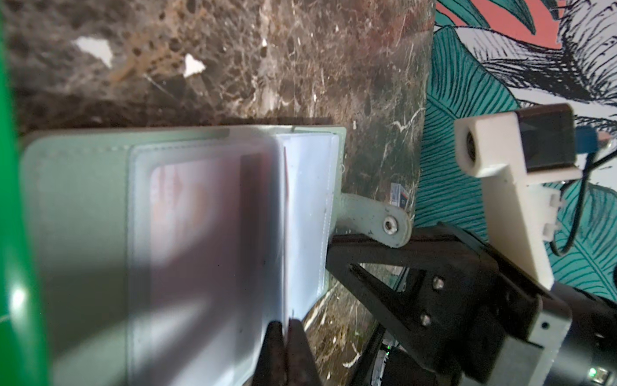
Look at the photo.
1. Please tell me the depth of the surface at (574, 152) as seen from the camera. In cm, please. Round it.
16 cm
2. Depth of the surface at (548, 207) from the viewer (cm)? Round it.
17 cm
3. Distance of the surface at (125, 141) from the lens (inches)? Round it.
3 in
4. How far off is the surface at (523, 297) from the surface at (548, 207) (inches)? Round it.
2 in
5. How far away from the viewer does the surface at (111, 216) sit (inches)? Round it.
3 in
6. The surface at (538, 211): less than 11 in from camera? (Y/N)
Y
